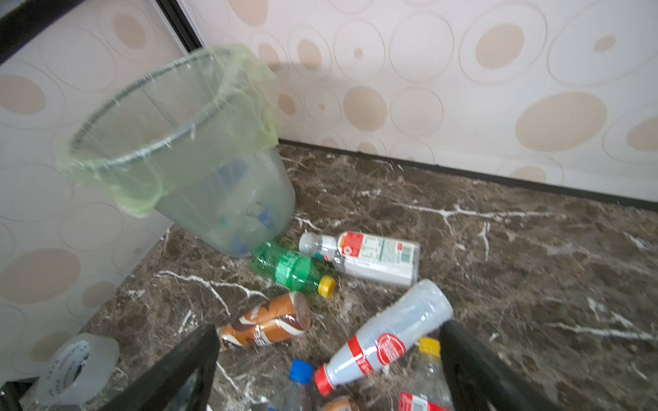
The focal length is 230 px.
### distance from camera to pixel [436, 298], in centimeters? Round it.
30 centimeters

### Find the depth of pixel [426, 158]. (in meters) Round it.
0.53 meters

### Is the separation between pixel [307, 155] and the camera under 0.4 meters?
nope

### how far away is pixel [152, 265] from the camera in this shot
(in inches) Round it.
21 inches

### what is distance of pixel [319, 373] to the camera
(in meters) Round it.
0.31 meters

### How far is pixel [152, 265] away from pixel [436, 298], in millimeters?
592 millimeters

